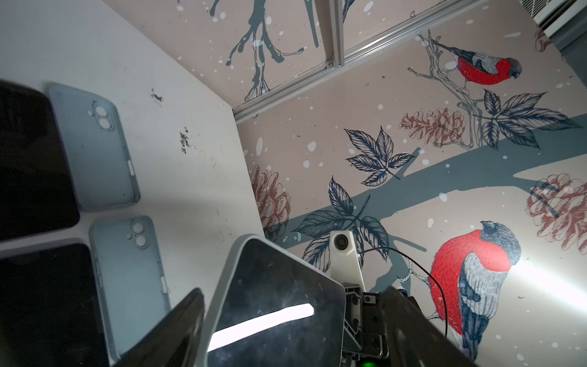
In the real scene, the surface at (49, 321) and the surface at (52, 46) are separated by 304 millimetres, point to point.
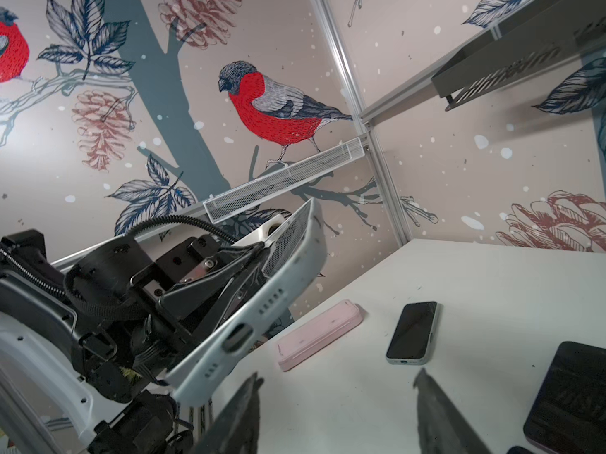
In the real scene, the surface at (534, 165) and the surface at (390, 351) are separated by 450 millimetres, point to point.
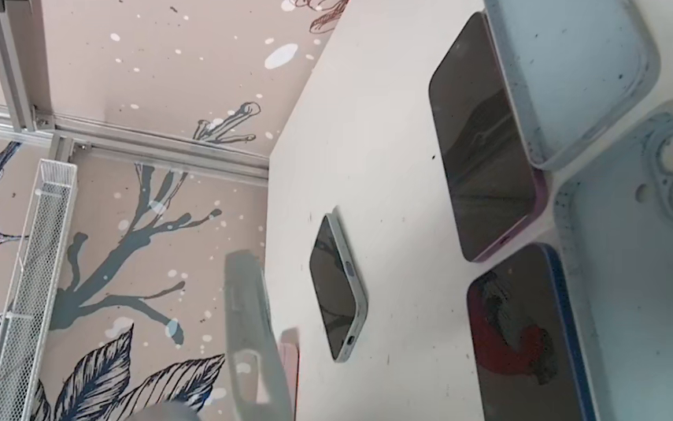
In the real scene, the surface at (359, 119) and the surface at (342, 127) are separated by 53 millimetres, point to point.
